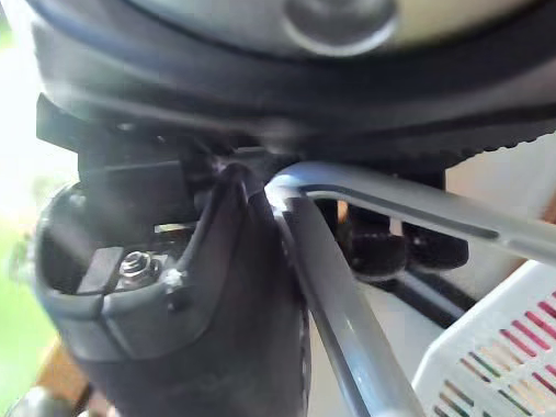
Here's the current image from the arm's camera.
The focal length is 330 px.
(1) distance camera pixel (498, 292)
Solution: Estimated at 22.1cm.
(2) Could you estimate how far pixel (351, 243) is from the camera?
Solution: 10.9cm from the camera.
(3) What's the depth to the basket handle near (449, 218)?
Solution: It's about 7.9cm away.
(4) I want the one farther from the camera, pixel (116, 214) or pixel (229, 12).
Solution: Pixel (116, 214) is the more distant one.
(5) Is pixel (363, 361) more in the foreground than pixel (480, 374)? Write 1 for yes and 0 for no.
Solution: 1
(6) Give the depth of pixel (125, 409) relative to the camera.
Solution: The camera is 6.4cm from pixel (125, 409).
